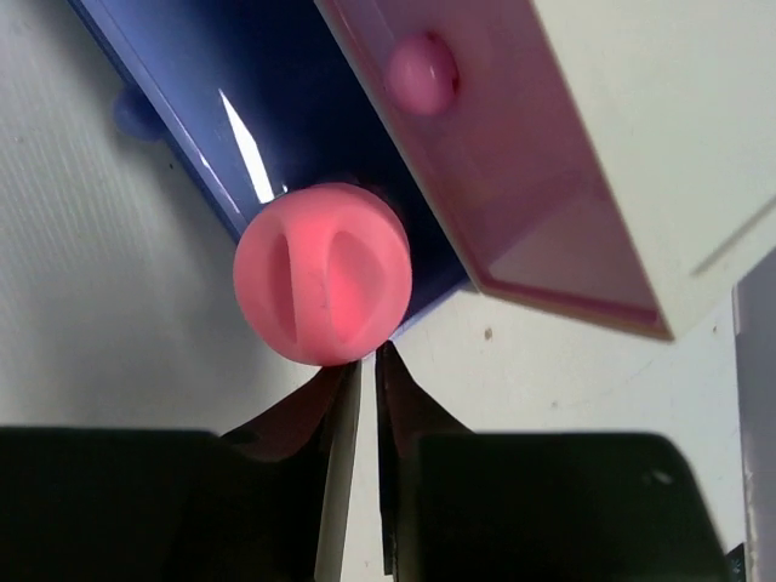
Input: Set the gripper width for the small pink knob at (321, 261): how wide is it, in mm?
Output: 41 mm
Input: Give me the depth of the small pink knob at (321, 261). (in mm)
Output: 98 mm
